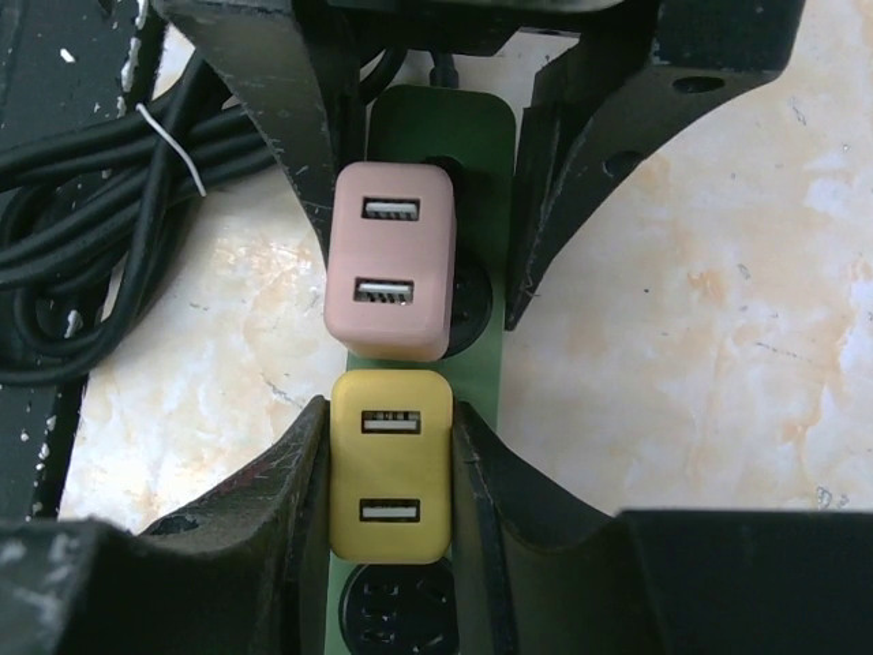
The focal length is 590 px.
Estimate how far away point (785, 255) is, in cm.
21.2
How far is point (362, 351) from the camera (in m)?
0.134
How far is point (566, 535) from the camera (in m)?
0.069
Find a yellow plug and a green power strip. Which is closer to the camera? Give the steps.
Yellow plug: pixel (392, 405), depth ≈ 12.3 cm
Green power strip: pixel (433, 123), depth ≈ 17.7 cm
Comparison: 12.3 < 17.7
Closer: yellow plug
